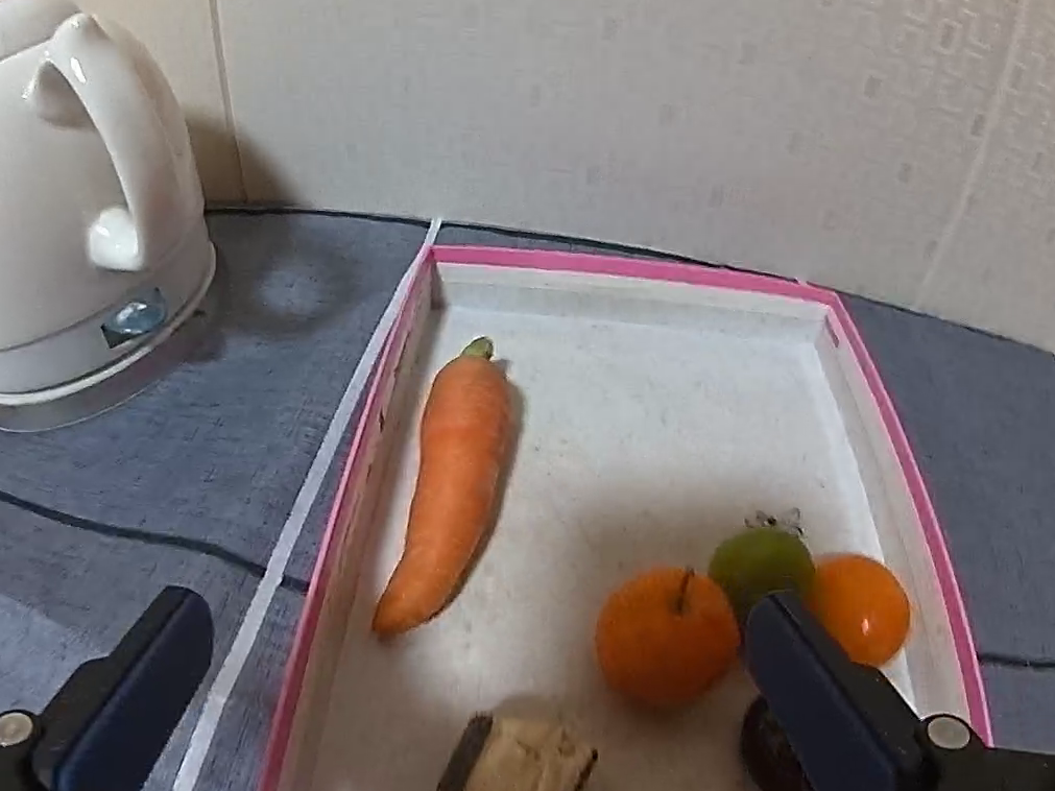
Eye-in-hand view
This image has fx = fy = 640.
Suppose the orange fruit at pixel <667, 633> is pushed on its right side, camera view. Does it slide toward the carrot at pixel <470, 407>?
yes

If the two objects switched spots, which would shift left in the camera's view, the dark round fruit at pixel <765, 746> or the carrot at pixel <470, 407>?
the dark round fruit

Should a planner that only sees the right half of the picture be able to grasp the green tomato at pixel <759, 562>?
yes

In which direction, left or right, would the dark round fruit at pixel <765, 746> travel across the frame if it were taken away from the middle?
right

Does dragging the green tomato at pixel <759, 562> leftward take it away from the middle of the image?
no

